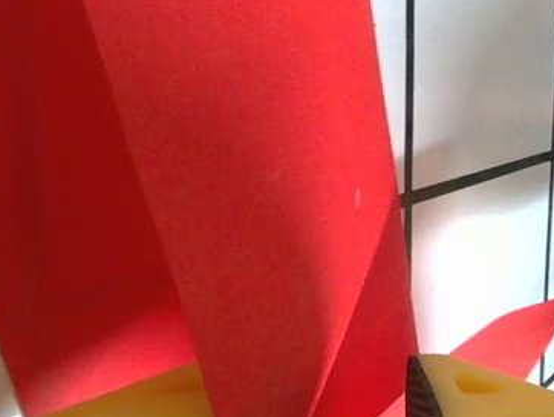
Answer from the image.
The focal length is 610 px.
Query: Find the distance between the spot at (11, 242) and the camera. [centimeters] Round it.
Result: 9 cm.
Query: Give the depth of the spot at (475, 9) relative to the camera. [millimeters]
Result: 173 mm.
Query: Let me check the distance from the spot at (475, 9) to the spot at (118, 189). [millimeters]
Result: 124 mm.
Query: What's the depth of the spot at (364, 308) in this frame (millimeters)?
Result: 140 mm.
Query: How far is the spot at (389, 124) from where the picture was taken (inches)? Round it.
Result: 6 in.
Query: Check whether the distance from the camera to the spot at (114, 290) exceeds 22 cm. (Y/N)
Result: N.
